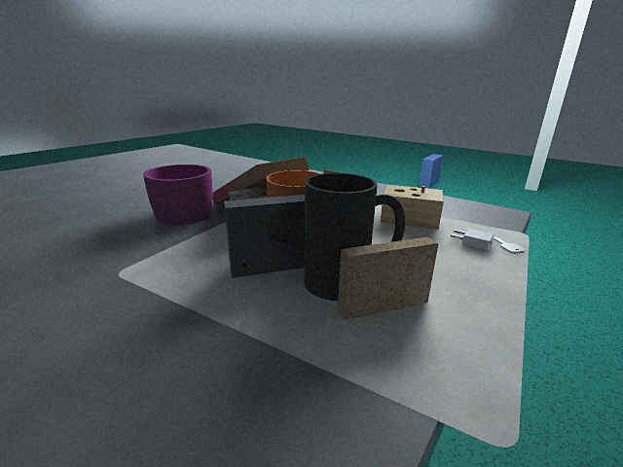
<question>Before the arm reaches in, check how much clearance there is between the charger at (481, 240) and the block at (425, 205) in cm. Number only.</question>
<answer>2.4</answer>
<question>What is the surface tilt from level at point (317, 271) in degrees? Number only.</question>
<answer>90</answer>
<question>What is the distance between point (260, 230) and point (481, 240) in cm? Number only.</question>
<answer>28.7</answer>
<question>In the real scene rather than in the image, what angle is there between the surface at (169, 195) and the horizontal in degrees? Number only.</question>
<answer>87</answer>
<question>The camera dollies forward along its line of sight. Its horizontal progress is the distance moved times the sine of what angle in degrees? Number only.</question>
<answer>66</answer>
